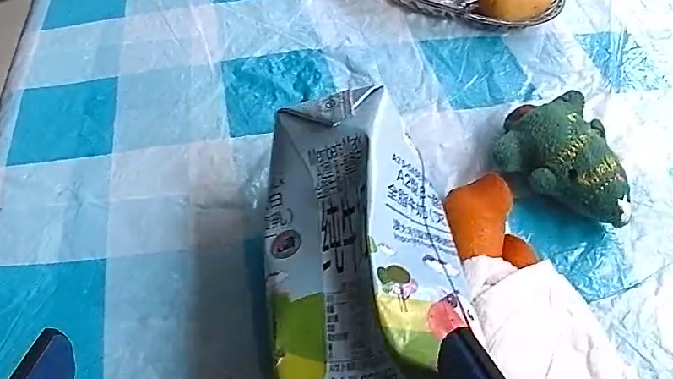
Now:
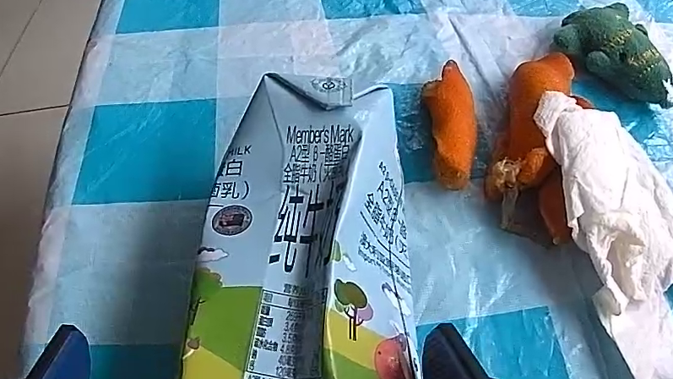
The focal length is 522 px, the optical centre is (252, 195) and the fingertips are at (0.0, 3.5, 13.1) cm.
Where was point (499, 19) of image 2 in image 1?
[432, 117]
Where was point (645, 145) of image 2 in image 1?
[588, 285]
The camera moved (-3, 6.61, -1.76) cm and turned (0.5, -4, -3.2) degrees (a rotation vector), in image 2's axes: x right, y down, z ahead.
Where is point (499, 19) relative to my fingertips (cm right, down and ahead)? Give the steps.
In image 1: (432, 117)
Lens distortion: too large to triangulate
Estimated depth: about 24.9 cm
Right of the camera: about 13.4 cm
Down from the camera: about -9.6 cm
From the fingertips = (right, down, depth) - fingertips = (13.4, -9.6, 24.9) - (0.0, 3.5, 13.1) = (13.4, -13.1, 11.8) cm
Would closing now pinch that exact spot? no
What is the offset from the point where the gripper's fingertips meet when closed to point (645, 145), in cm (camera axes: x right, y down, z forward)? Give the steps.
In image 1: (588, 285)
Lens distortion: too large to triangulate
Estimated depth: about 18.7 cm
Right of the camera: about 17.9 cm
Down from the camera: about -2.2 cm
From the fingertips = (right, down, depth) - fingertips = (17.9, -2.2, 18.7) - (0.0, 3.5, 13.1) = (17.9, -5.7, 5.6) cm
Would closing now pinch that exact spot? no
